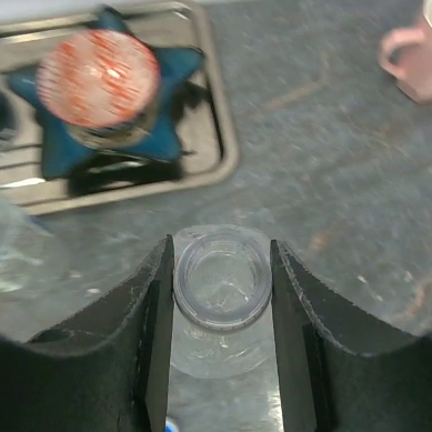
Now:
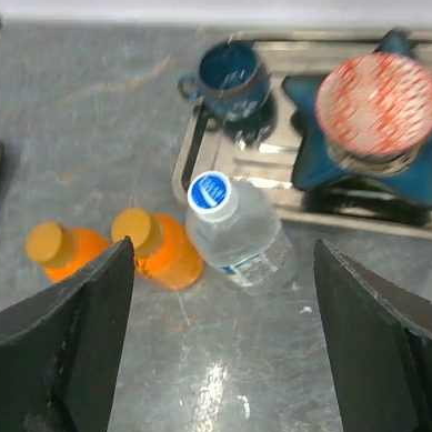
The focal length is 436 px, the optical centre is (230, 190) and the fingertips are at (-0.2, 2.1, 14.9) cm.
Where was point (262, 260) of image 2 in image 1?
[14, 256]
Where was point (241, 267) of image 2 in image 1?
out of view
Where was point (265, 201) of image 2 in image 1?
out of view
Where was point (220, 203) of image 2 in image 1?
out of view
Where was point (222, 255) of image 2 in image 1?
out of view
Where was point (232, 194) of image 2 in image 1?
out of view
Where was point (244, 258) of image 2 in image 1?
out of view
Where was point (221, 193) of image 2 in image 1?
out of view
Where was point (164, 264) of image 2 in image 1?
out of view
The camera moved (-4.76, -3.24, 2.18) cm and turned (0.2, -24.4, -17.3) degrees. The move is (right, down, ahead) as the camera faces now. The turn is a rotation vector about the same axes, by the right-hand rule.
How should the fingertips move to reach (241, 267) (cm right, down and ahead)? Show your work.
In image 1: out of view, so can't triangulate
Depth by eye ≈ 33.0 cm
Right of the camera = (x - centre x) · depth / focal length = (241 - 230) · 33.0 / 436 = 0.8 cm
Down from the camera = (y - centre y) · depth / focal length = (267 - 190) · 33.0 / 436 = 5.8 cm
From the fingertips = (right, down, depth) - fingertips = (0.8, 5.8, 33.0) - (-0.2, 2.1, 14.9) = (1.0, 3.7, 18.1) cm
Would closing now pinch that exact spot? no
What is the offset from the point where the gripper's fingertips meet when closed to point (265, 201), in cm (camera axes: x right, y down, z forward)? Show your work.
In image 1: out of view, so can't triangulate
Depth by eye ≈ 32.2 cm
Right of the camera = (x - centre x) · depth / focal length = (265 - 230) · 32.2 / 436 = 2.6 cm
Down from the camera = (y - centre y) · depth / focal length = (201 - 190) · 32.2 / 436 = 0.8 cm
From the fingertips = (right, down, depth) - fingertips = (2.6, 0.8, 32.2) - (-0.2, 2.1, 14.9) = (2.8, -1.3, 17.3) cm
Would closing now pinch that exact spot? no
